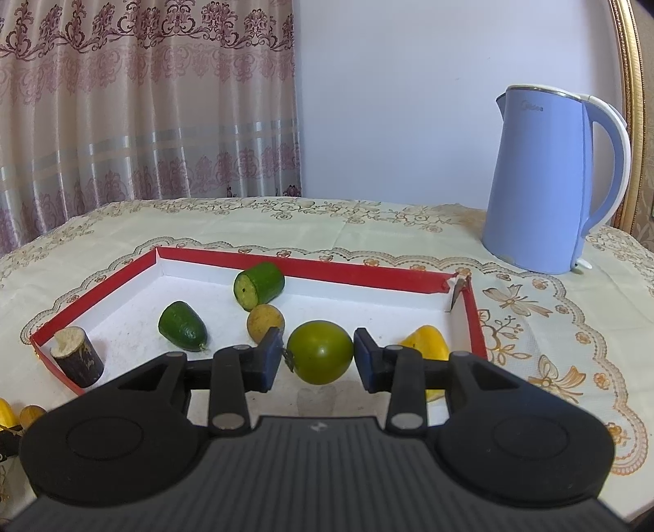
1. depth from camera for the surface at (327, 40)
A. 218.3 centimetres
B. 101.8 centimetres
B
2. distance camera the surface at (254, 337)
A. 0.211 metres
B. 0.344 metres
A
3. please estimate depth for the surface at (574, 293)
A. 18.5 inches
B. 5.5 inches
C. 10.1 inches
C
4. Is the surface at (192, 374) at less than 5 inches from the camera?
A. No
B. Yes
B
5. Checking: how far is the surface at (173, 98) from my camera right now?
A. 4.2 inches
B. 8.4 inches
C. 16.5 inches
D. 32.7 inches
D
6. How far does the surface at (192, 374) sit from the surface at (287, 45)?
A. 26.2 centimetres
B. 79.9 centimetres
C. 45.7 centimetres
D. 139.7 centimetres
D
